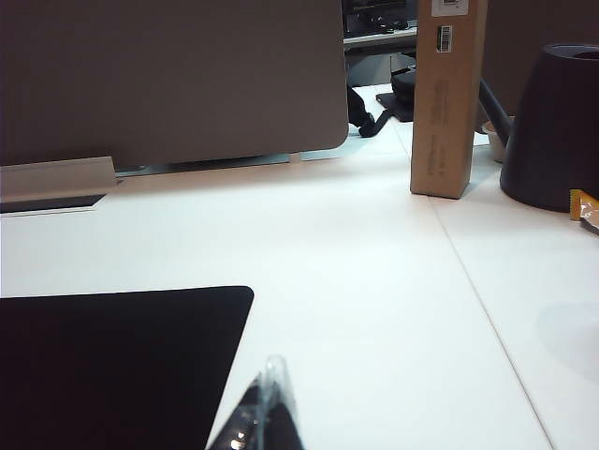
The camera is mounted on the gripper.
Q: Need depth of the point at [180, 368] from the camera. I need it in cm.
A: 33.3
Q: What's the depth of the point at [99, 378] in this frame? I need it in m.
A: 0.333
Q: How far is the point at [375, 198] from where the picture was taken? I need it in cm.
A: 60.1
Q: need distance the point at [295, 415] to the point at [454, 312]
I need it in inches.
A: 6.5
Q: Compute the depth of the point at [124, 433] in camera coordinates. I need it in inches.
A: 11.2
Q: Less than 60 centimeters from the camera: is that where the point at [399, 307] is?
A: yes
